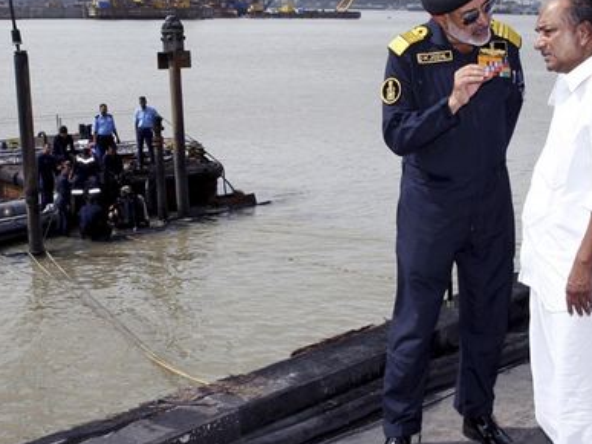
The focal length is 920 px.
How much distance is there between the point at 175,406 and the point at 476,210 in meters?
1.42

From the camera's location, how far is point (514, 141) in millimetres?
31960

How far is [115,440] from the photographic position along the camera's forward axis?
132 inches

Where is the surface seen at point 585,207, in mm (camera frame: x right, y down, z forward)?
(951, -48, 3015)

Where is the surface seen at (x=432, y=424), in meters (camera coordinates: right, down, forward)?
(0.58, 0.86, 3.92)

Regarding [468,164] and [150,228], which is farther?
[150,228]

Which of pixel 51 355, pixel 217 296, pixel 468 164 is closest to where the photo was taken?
pixel 468 164

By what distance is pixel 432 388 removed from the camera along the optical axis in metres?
4.29

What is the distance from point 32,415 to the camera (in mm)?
9430

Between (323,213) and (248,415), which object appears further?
(323,213)

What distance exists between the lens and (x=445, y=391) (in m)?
4.29

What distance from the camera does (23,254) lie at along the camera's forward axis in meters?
16.1

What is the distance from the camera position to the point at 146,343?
1164cm

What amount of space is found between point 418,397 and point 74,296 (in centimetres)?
1096

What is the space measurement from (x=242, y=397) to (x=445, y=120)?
1405mm

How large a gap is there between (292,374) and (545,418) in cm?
117

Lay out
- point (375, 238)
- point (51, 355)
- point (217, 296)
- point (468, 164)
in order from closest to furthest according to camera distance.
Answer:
point (468, 164)
point (51, 355)
point (217, 296)
point (375, 238)

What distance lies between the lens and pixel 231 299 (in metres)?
13.5

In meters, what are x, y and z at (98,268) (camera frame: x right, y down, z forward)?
(-3.29, 0.77, 15.30)

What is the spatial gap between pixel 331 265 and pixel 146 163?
259 inches

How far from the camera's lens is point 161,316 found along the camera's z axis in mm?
12907

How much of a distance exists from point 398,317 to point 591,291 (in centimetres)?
84

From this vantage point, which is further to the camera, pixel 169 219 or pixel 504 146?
pixel 169 219
